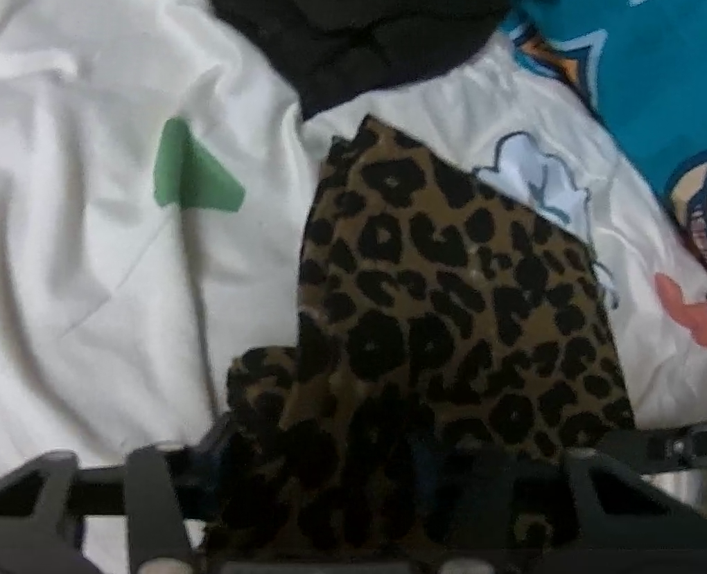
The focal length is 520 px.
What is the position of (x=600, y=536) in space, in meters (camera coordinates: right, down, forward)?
(0.038, 0.037, 0.064)

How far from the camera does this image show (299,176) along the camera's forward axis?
7.87 inches

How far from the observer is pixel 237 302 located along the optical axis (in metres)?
0.169

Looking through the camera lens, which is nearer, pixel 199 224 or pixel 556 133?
pixel 199 224

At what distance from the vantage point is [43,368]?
0.423 feet

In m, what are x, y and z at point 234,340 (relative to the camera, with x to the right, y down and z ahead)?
(-0.038, 0.017, 0.163)

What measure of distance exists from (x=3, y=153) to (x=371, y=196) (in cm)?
14.0

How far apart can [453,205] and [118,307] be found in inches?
5.44

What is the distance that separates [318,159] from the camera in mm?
208

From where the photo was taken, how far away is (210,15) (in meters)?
0.202

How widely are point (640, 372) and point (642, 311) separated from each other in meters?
0.048

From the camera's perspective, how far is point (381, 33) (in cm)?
23.3

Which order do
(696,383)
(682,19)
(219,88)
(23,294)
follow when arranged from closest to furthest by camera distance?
(23,294)
(219,88)
(682,19)
(696,383)

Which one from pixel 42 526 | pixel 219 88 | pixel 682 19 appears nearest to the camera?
pixel 42 526

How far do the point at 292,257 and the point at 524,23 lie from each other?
32.3cm

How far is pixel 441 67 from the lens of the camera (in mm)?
276

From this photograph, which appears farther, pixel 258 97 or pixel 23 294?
pixel 258 97

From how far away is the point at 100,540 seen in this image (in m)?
0.119

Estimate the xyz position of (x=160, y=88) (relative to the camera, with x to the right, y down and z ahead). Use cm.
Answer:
(-7.5, -7.9, 18.3)

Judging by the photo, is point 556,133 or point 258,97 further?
point 556,133

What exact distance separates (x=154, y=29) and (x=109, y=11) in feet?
0.077

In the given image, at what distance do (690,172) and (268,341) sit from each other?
35.9 cm

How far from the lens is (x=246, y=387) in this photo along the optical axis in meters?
0.154
